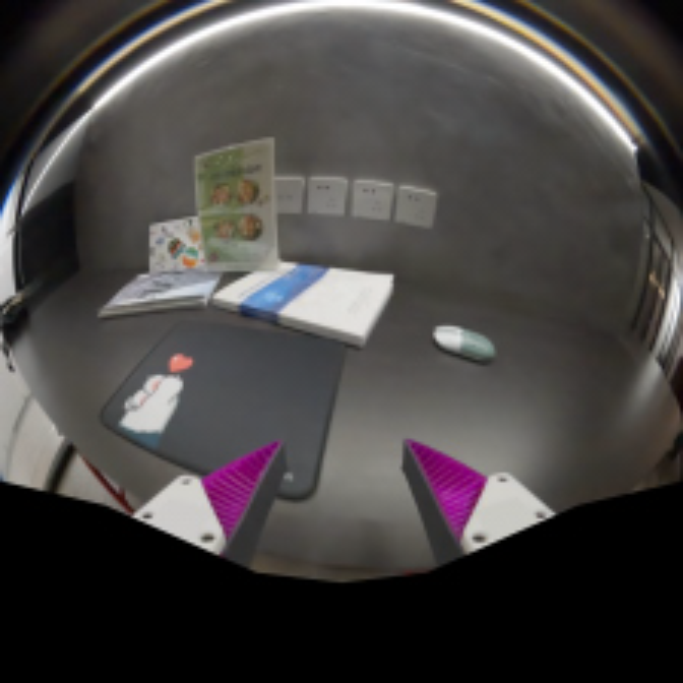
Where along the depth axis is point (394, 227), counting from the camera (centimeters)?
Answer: About 63.0 centimeters.
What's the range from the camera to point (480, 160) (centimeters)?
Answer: About 48.1 centimeters.
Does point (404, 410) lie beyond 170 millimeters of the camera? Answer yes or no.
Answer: Yes.
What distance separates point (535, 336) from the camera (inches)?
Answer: About 22.4 inches.
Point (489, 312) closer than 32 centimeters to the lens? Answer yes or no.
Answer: No.
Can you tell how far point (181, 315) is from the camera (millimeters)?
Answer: About 508 millimeters.
